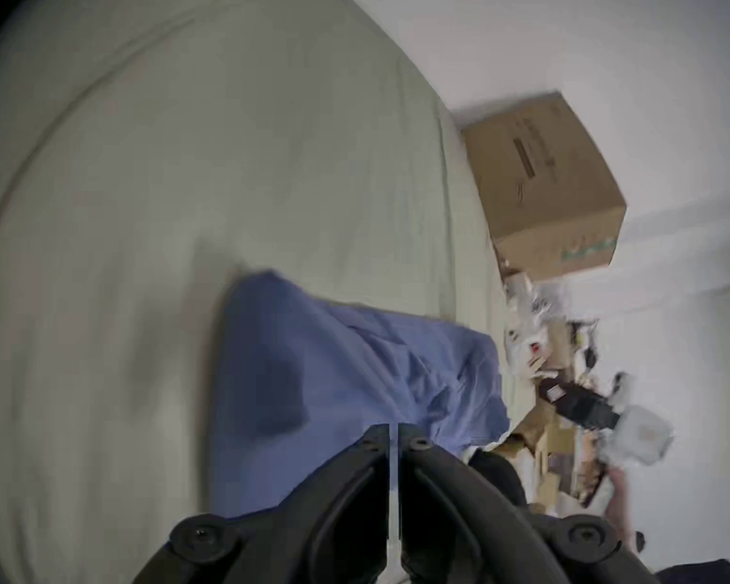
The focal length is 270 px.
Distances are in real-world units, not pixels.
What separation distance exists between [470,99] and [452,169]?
587mm

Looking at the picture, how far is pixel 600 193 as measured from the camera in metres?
0.610

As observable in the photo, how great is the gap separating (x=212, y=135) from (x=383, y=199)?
20.0 cm

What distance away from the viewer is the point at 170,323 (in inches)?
4.52

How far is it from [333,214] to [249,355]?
5.58 inches

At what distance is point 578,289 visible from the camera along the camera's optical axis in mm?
2088

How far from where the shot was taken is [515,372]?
71.8 cm

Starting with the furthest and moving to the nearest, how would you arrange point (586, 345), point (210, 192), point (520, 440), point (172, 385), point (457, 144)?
point (586, 345), point (520, 440), point (457, 144), point (210, 192), point (172, 385)

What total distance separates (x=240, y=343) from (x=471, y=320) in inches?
16.16

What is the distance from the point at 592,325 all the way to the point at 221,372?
318.8cm

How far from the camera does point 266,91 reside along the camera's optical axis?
197mm

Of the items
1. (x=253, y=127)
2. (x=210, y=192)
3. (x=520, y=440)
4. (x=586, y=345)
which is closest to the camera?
(x=210, y=192)

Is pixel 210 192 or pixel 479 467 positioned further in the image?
pixel 479 467

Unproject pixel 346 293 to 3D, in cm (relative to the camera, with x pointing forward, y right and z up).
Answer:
(22.2, -1.5, -0.1)

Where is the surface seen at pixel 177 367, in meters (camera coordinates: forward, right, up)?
(0.112, -0.094, -0.035)

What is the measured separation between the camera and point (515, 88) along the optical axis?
79.0cm

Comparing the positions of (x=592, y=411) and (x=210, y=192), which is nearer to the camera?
(x=210, y=192)

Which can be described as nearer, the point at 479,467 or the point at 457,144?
the point at 479,467

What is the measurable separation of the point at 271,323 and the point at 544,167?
1017 millimetres

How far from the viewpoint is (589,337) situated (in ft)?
6.690

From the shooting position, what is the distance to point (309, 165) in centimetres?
22.2

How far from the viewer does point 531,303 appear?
965 millimetres

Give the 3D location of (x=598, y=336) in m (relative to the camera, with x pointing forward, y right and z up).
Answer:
(2.148, 2.467, -0.431)
